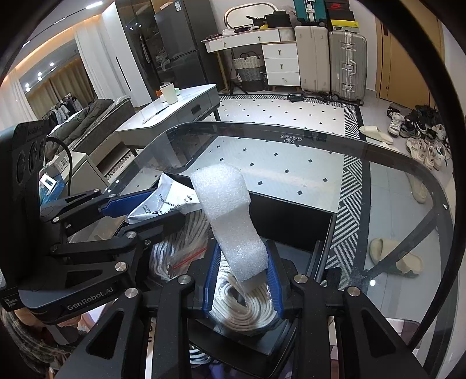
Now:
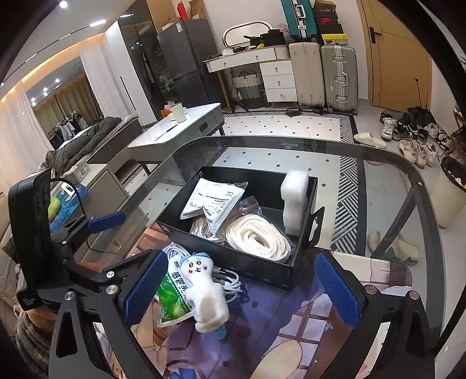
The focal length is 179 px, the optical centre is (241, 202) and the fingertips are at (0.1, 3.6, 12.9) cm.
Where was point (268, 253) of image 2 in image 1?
[249, 317]
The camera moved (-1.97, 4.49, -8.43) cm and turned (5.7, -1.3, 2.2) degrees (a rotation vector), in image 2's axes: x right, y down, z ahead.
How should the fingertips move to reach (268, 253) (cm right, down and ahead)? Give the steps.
In image 1: (249, 317)
Lens distortion: too large to triangulate
Depth ≈ 19.7 cm
Right of the camera ≈ 3.1 cm
Down from the camera ≈ 5.8 cm
Offset = (right, down, depth) − fingertips = (3.1, 5.8, 19.7) − (0.1, 3.6, 12.9) = (3.0, 2.2, 6.8) cm
Between the fingers? no
